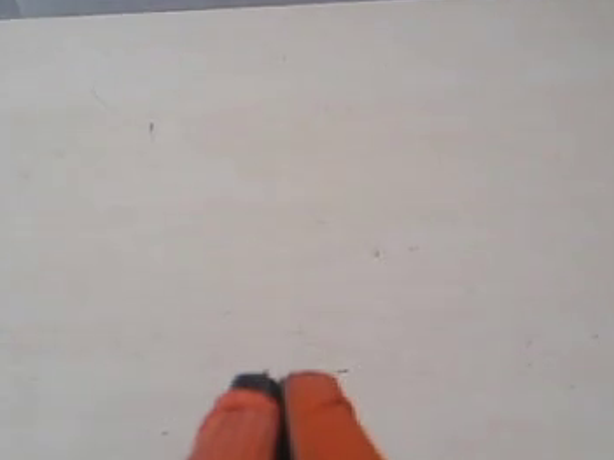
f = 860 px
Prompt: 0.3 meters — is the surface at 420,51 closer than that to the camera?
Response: No.

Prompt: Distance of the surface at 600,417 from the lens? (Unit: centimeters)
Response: Approximately 33.7 centimeters.

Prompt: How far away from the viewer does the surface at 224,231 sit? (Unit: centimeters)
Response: 43.7 centimeters.

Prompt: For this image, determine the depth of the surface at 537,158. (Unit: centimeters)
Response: About 48.3 centimeters.

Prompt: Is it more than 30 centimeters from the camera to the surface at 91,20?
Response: Yes.

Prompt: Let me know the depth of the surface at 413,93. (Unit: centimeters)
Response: Approximately 55.0 centimeters.

